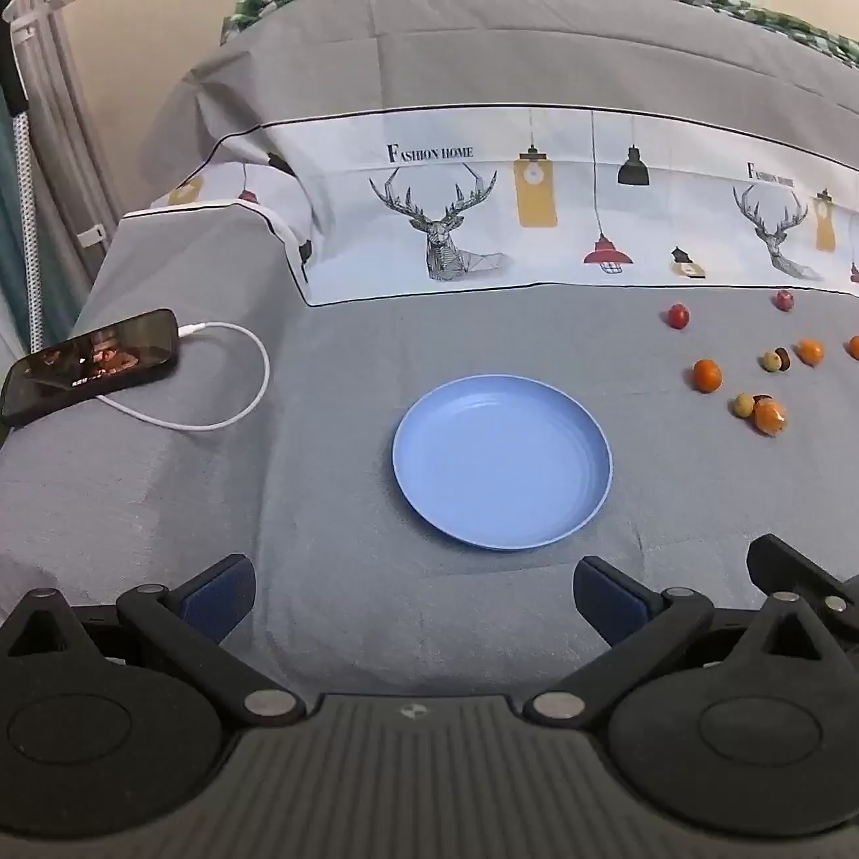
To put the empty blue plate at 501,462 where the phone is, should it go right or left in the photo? left
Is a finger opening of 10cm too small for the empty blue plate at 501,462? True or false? true
